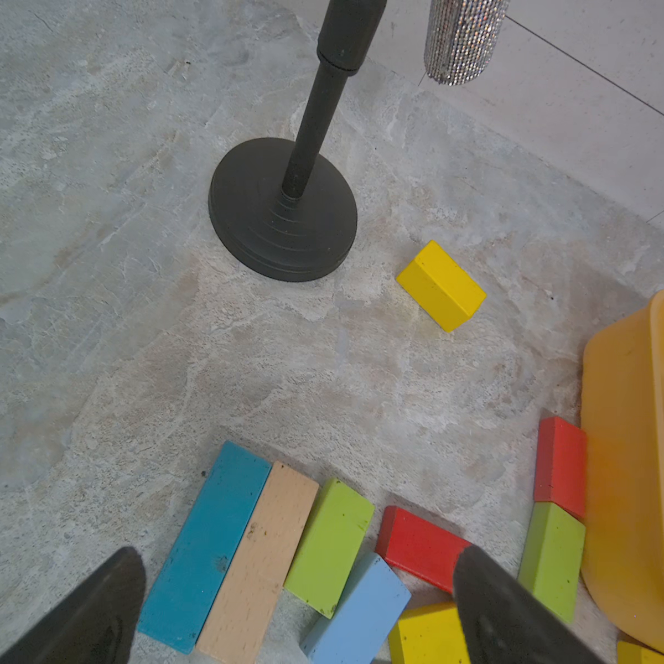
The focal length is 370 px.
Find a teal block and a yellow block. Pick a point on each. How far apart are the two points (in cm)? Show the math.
Teal block: pixel (188, 582), depth ≈ 17.5 cm
Yellow block: pixel (435, 280), depth ≈ 26.3 cm
Gap across the image ≈ 20.9 cm
Depth gap = 26.3 - 17.5 = 8.8 cm
Distance = √(gap across the image² + depth gap²) = √(20.9² + 8.8²) = 22.7 cm
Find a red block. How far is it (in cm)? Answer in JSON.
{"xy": [417, 547], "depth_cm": 20.9}
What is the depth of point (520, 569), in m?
0.236
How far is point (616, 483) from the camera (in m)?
0.243
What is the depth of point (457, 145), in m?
0.361
